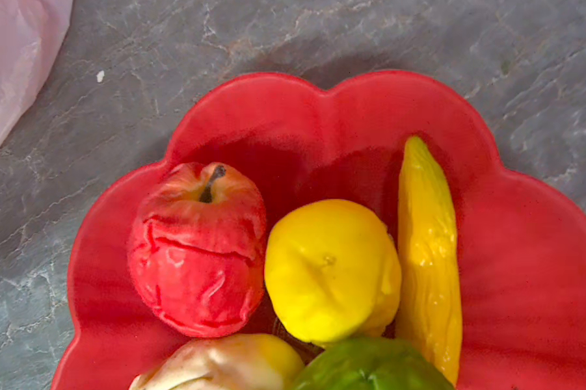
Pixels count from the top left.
Edge to edge, how wide is the red apple seen at (200, 249)? Tell me briefly.
It measures about 5.7 centimetres.
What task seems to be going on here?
Arranging or picking up fruit-like items on a plate
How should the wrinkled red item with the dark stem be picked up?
Gently around its sides, without squeezing hard
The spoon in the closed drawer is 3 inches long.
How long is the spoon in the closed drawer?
3 inches
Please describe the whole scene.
A red plate with a scalloped edge sits on a grey, marble-patterned surface. On it are several items that look like fruit or vegetables in red, yellow, green and cream, some with wrinkled or dented skins. A bit of pale pinkish material shows in the top left corner.
